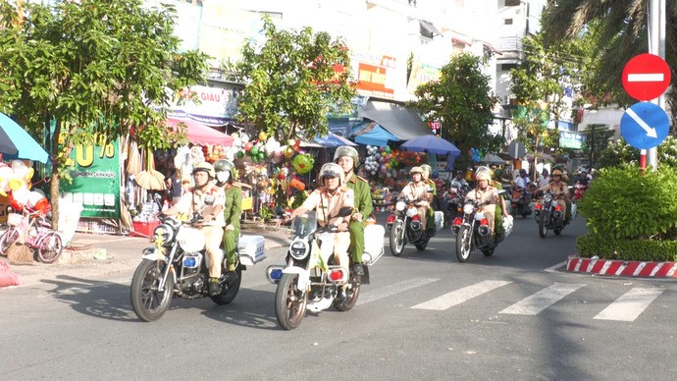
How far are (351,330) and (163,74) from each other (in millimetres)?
7298

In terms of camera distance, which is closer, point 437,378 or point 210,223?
point 437,378

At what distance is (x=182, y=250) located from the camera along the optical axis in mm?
9188

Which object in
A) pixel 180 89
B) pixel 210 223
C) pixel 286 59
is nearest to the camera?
pixel 210 223

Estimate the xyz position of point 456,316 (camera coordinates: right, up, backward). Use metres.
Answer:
(1.27, -1.35, -9.76)

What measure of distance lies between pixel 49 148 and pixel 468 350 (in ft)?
43.9

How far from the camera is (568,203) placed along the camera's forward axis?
22297mm

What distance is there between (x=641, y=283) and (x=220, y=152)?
10.5 metres

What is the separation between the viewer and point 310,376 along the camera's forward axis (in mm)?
6785

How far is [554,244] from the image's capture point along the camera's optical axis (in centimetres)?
1964

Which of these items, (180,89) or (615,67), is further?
(615,67)

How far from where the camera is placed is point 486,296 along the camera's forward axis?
37.8 feet

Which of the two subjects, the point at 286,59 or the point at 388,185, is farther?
the point at 388,185

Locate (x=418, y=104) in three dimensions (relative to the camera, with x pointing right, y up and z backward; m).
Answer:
(3.01, 3.24, -34.25)

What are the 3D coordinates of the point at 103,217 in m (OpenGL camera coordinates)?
(-4.99, -0.57, -19.30)

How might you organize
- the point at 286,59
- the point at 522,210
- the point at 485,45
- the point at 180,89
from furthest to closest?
1. the point at 485,45
2. the point at 522,210
3. the point at 286,59
4. the point at 180,89

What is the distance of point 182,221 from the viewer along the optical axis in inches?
373

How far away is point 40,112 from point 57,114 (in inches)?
24.7

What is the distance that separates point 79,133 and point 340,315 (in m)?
6.84

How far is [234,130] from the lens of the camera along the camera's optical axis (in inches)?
1037

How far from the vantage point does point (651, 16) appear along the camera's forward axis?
1486 cm

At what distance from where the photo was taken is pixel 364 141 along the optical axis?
3006 centimetres

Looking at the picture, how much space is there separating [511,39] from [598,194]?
36.4m
